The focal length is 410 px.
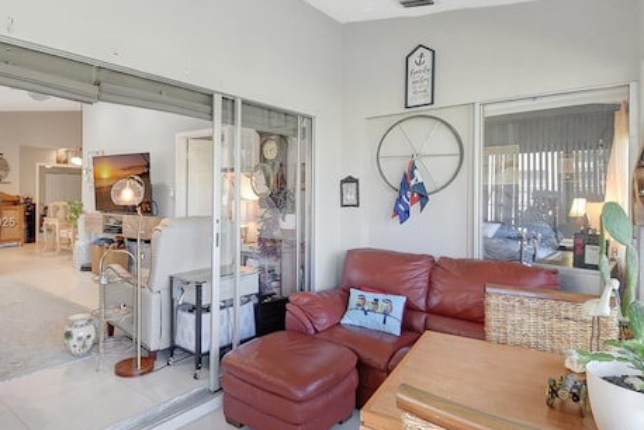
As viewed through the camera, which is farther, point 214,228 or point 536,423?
point 214,228

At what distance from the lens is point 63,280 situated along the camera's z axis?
5.61 metres

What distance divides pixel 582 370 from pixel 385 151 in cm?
268

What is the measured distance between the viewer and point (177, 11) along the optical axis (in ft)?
8.02

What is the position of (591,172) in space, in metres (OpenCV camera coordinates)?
(1.85, -0.29, 3.03)

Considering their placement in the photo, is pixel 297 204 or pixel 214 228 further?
pixel 297 204

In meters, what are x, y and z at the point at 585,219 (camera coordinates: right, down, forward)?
(1.84, 0.04, 3.06)

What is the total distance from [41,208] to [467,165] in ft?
28.8

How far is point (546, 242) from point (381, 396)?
2.50 metres

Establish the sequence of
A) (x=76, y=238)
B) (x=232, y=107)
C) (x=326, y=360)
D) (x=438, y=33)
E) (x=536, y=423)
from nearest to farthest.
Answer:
1. (x=536, y=423)
2. (x=326, y=360)
3. (x=232, y=107)
4. (x=438, y=33)
5. (x=76, y=238)

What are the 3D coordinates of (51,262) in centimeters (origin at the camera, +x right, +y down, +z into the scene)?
(-482, 84, 683)

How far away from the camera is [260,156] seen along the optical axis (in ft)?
10.8

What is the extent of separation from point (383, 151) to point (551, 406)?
288cm

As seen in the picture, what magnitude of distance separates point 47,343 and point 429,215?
3545 mm

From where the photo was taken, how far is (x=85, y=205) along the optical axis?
7.04 meters

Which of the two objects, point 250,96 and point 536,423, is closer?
point 536,423

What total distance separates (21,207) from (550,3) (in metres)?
9.28

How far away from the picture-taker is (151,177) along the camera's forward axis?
6.05 metres

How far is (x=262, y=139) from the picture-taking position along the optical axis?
3.29 m

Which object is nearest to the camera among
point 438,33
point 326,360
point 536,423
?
point 536,423

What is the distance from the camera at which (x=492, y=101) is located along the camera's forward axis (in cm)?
335

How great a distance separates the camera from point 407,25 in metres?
3.64

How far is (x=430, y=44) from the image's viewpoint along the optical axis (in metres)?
3.54
